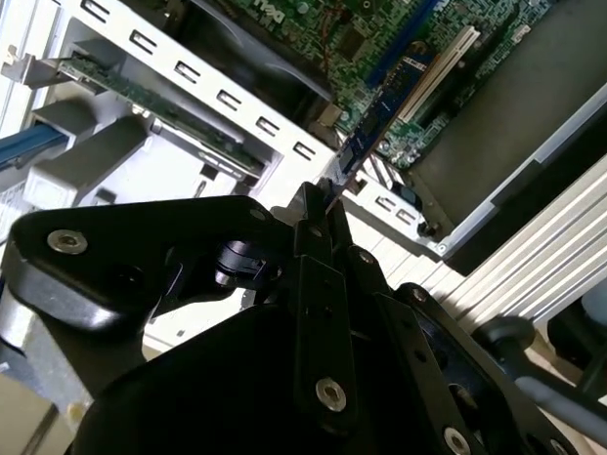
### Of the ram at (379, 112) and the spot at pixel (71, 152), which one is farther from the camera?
My answer is the spot at pixel (71, 152).

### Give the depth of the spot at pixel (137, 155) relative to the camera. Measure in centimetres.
It's about 36.4 centimetres away.

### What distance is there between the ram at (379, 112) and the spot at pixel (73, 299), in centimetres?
That's roughly 11.5 centimetres.

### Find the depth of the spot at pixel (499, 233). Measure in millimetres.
Estimated at 223 millimetres.

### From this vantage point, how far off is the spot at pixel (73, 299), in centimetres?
I'd estimate 6.5 centimetres.

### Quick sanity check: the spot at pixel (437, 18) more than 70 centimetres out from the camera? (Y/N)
N.

